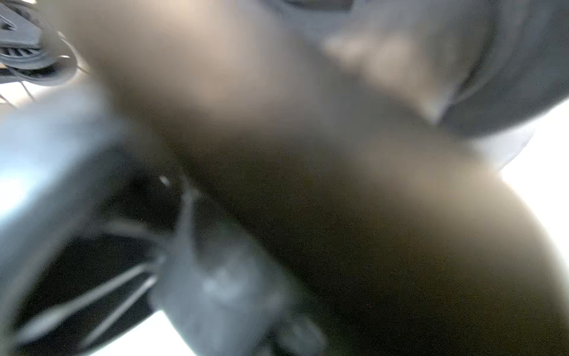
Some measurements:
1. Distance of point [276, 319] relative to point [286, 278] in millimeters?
15 millimetres
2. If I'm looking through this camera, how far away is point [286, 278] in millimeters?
83 millimetres
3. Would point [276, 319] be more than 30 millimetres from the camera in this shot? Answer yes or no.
yes
